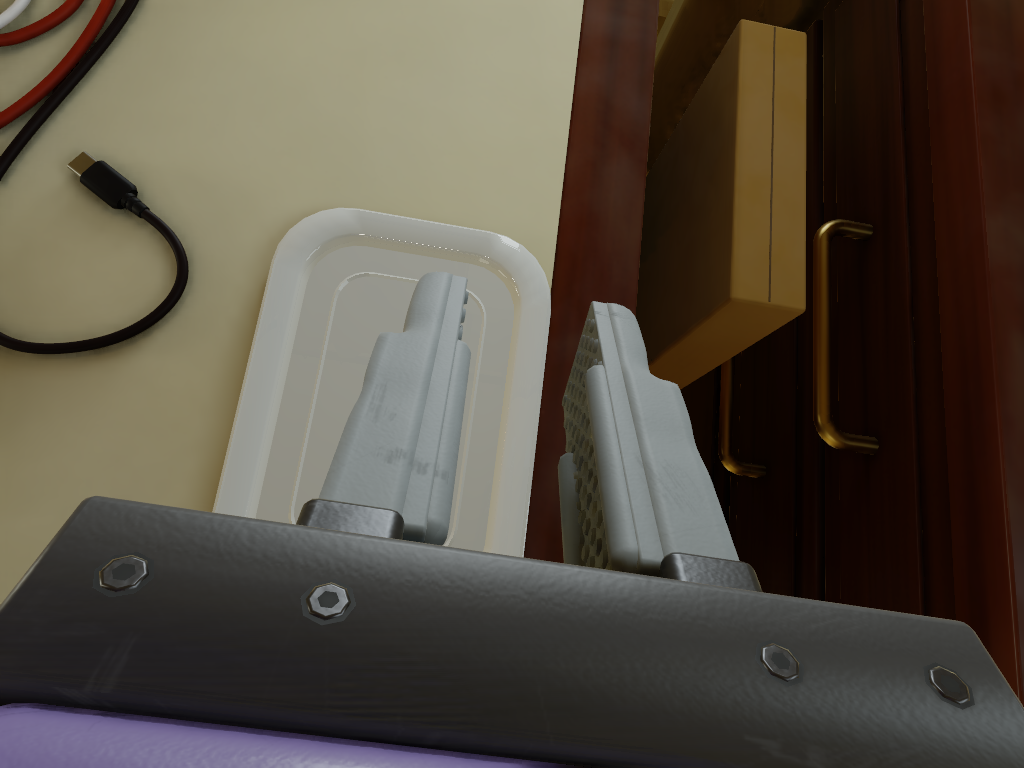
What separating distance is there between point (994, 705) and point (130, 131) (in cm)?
27.9

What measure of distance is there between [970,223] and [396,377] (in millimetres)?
287

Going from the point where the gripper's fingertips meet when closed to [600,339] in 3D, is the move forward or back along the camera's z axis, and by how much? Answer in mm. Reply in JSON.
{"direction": "back", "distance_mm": 21}

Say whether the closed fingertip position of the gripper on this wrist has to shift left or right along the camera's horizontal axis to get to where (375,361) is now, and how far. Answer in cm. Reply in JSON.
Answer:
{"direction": "left", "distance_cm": 2.4}

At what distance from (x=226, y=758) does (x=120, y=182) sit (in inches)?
9.08

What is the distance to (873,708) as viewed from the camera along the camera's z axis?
0.061 metres

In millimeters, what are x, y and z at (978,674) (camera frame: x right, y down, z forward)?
(48, 30, 67)

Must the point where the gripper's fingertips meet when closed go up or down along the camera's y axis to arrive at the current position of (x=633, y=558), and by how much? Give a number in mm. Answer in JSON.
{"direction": "down", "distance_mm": 33}

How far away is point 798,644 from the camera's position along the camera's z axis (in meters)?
0.066

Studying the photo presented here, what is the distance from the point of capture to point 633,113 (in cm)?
26.6

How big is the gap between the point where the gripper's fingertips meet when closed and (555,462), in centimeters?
8.3

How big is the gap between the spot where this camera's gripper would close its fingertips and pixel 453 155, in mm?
126

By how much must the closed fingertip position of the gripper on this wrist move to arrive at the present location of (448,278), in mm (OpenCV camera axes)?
(-15, -12, -13)

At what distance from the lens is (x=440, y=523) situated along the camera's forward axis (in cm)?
8.5

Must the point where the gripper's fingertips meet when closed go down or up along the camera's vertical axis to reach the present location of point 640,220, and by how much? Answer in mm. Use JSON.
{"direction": "up", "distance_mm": 53}

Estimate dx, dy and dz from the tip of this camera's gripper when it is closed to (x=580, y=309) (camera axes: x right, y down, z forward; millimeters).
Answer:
(24, -17, 88)

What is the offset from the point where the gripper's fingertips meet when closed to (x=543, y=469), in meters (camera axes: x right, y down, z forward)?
(0.009, 0.039, 0.072)

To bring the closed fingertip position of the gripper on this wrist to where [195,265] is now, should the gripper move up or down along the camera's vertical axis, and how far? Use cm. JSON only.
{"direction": "up", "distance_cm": 3.1}

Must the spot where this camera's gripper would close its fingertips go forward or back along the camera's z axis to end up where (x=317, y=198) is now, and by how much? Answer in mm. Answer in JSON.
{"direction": "forward", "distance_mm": 85}

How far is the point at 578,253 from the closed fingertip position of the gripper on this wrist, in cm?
10.4
